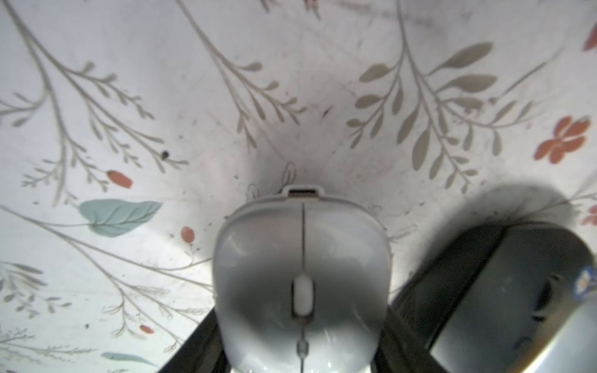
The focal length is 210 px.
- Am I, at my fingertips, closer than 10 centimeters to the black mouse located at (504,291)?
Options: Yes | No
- Yes
